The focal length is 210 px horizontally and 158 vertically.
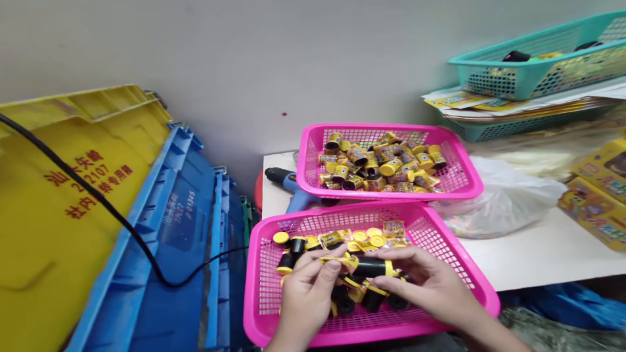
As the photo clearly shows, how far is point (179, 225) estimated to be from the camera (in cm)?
41.4

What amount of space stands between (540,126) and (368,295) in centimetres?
61.8

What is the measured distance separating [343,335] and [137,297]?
27.7 cm

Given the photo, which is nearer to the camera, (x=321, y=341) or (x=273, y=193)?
(x=321, y=341)

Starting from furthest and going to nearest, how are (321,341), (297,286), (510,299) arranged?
1. (510,299)
2. (321,341)
3. (297,286)

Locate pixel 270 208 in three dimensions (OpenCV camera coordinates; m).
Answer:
(-0.125, 0.127, 0.599)

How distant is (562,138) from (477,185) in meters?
0.240

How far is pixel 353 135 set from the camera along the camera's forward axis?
538 millimetres

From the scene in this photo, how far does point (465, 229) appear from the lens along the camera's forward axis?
402 millimetres

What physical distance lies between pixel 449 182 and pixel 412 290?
361 mm

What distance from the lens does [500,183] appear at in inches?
15.29

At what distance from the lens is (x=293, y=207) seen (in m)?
0.514

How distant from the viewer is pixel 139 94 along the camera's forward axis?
1.436ft

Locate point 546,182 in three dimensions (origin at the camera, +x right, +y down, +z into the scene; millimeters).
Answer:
(411, 17, 363)

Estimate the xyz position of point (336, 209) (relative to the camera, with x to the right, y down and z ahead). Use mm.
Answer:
(49, 92, 414)

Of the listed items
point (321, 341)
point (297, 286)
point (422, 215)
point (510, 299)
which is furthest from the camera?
point (510, 299)

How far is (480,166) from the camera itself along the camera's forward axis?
1.462 feet

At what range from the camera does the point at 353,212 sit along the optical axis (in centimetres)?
42.7

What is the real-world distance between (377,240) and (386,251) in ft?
0.737

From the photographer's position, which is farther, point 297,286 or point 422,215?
point 422,215

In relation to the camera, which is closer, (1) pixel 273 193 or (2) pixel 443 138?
(2) pixel 443 138

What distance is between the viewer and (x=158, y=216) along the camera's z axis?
0.341m

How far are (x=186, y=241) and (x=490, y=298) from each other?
533 millimetres
